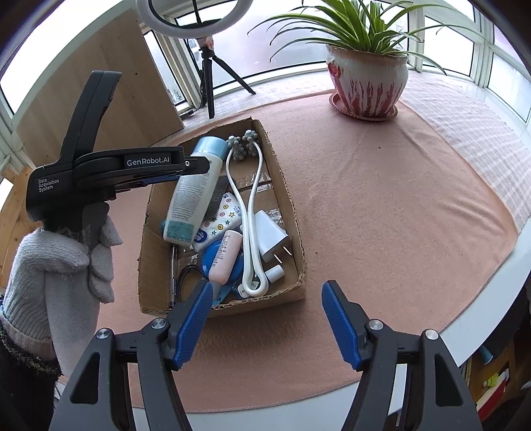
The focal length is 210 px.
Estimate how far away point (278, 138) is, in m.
0.337
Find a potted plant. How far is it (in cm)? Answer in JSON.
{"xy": [371, 68], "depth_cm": 21.2}
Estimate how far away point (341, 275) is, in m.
0.204
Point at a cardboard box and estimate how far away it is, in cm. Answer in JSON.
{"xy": [271, 198], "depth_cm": 26.9}
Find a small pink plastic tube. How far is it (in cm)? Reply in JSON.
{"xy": [220, 271], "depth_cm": 18.5}
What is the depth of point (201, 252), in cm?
22.1
